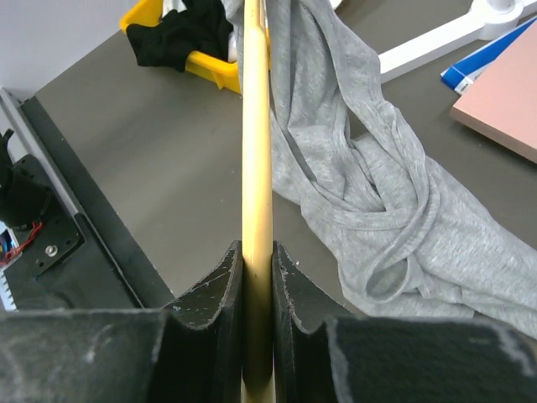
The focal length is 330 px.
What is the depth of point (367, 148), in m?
0.285
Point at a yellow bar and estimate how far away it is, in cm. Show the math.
Location: (256, 159)
Endpoints: (242, 201), (271, 201)
Size in the image = 271 − 242 = 29 px
Real size ≈ 1.1 cm
Distance from the camera = focal length × real size / size in the image = 330 × 1.1 / 29 = 12.5 cm
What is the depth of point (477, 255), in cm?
25.3
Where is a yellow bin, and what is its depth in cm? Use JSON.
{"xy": [221, 71], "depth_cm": 40.9}
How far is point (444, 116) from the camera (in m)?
0.380
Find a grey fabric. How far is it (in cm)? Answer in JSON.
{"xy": [418, 248], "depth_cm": 25.9}
